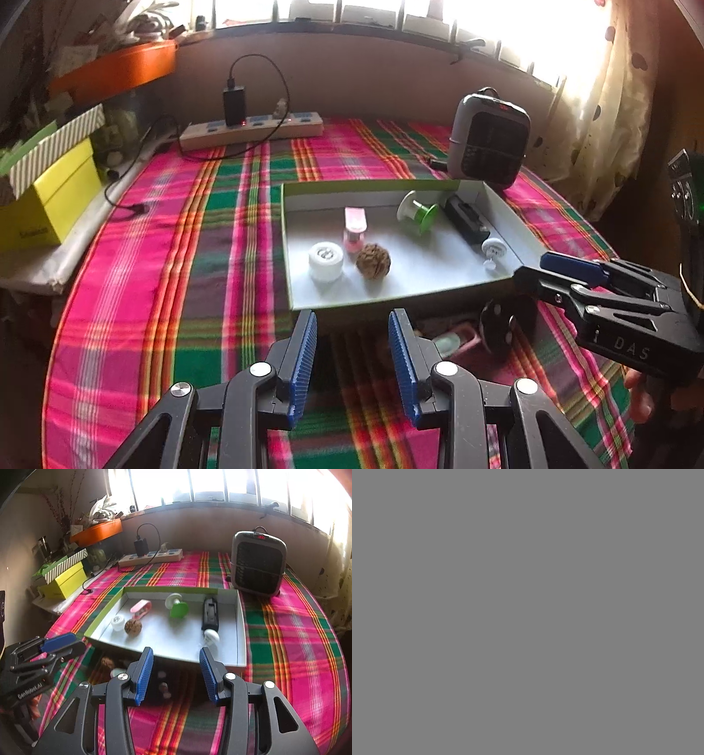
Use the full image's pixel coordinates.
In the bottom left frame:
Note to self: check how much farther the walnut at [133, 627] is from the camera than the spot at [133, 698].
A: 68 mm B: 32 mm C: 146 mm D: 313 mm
C
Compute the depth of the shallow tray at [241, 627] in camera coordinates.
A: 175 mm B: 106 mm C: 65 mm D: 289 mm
A
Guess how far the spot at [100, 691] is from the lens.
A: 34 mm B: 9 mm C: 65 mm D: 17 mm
C
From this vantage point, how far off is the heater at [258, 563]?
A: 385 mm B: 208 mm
B
